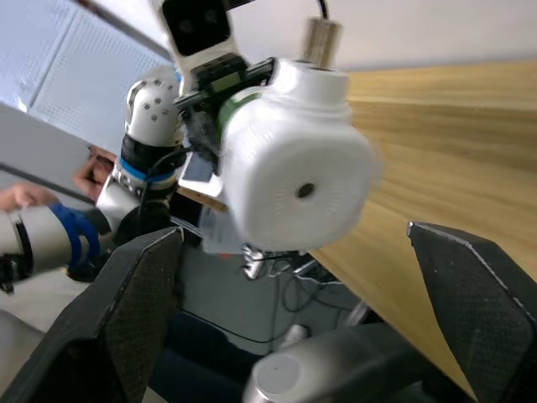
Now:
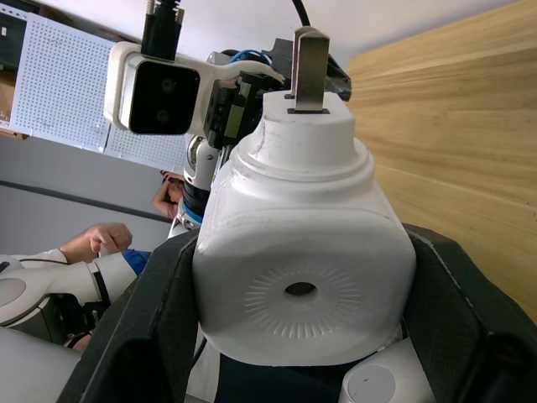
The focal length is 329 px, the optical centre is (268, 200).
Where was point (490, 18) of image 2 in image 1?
[424, 72]
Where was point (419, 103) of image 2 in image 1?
[359, 130]
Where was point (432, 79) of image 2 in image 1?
[373, 111]
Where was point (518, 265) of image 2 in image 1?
[414, 275]
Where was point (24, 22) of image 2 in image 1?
out of view
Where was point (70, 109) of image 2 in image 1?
out of view
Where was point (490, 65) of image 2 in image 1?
[419, 111]
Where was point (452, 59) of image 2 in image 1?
[391, 98]
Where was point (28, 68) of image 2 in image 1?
out of view
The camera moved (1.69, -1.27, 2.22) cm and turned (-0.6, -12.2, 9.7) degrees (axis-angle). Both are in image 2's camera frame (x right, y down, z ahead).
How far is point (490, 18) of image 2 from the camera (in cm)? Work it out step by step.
Match in image 1: (424, 72)
Lens distortion: small
Corrected for the turn = (424, 72) rotated by (0.6, 12.2, -9.7) degrees = (493, 17)
Parallax in x = 493 - 490 = 3 px, too small to triangulate
Depth ~ 34.9 cm
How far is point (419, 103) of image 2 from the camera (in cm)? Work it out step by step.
Match in image 1: (359, 130)
Lens distortion: small
Corrected for the turn = (359, 130) rotated by (0.6, 12.2, -9.7) degrees = (425, 99)
Parallax in x = 425 - 419 = 6 px, too small to triangulate
Depth ~ 41.8 cm
